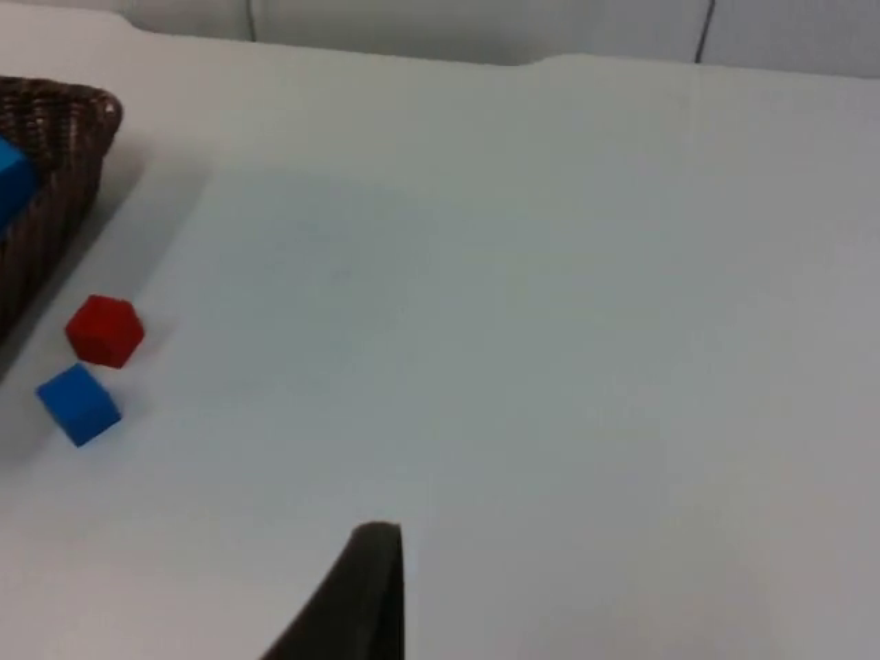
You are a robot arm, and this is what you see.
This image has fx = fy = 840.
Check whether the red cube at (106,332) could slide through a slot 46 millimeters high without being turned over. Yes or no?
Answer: Yes
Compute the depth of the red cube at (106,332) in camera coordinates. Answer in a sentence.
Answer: The distance from the camera to the red cube at (106,332) comes out to 494 millimeters.
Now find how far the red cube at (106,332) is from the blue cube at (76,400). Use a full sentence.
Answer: Taking depth into account, the blue cube at (76,400) and the red cube at (106,332) are 50 millimeters apart.
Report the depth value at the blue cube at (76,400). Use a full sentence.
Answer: The scene depth at the blue cube at (76,400) is 463 millimeters.
